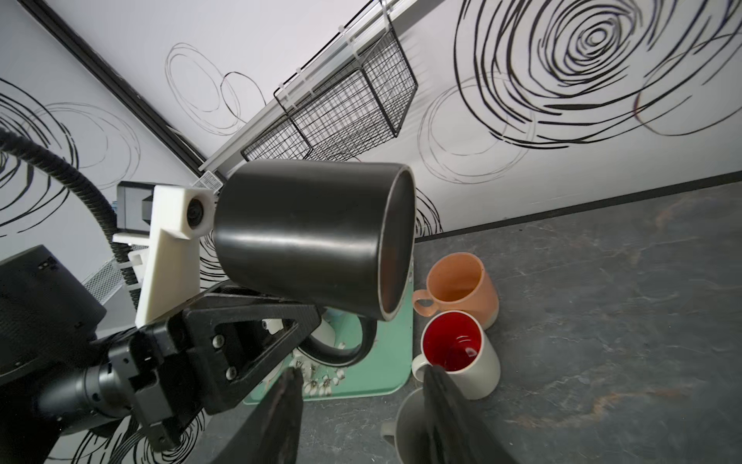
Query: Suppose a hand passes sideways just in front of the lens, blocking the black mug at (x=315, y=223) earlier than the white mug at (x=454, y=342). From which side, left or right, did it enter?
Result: left
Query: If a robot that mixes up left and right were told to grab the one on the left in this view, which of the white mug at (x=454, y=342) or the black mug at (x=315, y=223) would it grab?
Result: the white mug
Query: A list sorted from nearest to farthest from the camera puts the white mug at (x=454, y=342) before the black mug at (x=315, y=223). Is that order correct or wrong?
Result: wrong
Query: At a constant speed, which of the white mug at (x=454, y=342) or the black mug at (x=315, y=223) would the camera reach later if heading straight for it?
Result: the white mug
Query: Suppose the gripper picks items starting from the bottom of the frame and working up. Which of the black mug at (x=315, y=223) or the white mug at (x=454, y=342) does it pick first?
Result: the white mug
